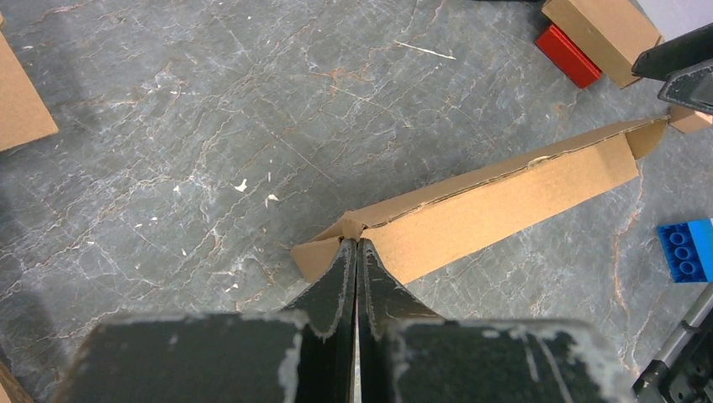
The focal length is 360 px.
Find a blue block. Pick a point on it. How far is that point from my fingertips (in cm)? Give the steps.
Where the fingertips would meet: pixel (357, 247), depth ≈ 14.9 cm
Blue block: pixel (687, 237), depth ≈ 38.7 cm
Forward = object depth - fingertip depth = 38.7 - 14.9 = 23.8 cm
Right of the fingertips ≈ 35.2 cm
Down from the fingertips ≈ 1.9 cm
Total distance = √(forward² + right² + down²) = √(23.8² + 35.2² + 1.9²) = 42.5 cm
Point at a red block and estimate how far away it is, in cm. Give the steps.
Pixel: (553, 42)
Edge pixels: (543, 33), (592, 81)
Apparent size = √((592 - 543)² + (81 - 33)²) = 69 px
Physical size ≈ 7.9 cm
Depth = focal length × physical size / apparent size = 360 × 7.9 / 69 = 41.2 cm
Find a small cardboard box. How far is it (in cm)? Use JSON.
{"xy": [434, 224], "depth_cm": 16.8}
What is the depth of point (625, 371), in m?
0.35
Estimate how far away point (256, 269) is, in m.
0.27
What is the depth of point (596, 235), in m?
0.38
